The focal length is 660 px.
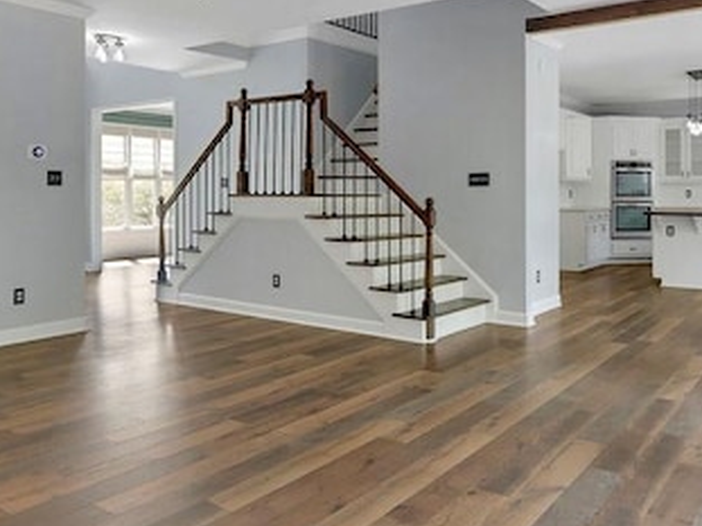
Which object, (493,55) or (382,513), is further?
(493,55)

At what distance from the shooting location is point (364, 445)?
3.17 metres

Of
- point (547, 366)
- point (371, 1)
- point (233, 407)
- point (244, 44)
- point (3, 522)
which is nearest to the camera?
point (3, 522)

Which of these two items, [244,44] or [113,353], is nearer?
[113,353]

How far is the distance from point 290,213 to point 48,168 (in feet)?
6.63

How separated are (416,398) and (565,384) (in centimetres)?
95

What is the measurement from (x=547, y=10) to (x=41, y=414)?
4.77m

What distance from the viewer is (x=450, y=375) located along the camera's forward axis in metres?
4.29

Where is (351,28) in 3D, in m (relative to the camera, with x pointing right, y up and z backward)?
(0.01, 2.97, -8.09)

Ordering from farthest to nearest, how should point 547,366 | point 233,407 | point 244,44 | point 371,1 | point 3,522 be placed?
point 244,44
point 371,1
point 547,366
point 233,407
point 3,522

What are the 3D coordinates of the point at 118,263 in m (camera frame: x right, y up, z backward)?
(-3.64, 0.04, -10.62)

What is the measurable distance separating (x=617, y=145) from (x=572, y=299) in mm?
3986

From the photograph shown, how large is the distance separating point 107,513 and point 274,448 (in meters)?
0.81

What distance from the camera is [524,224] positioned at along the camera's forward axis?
569 centimetres

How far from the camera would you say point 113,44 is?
6.76 m

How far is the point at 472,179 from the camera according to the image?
19.6 ft

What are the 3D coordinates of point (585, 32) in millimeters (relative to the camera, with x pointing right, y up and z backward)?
(2214, 2172, -5959)

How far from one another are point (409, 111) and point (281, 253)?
6.06 feet

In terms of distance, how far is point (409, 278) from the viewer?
595 centimetres

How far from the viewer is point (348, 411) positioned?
3.64 m

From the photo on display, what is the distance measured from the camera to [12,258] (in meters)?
5.31

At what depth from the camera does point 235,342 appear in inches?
207
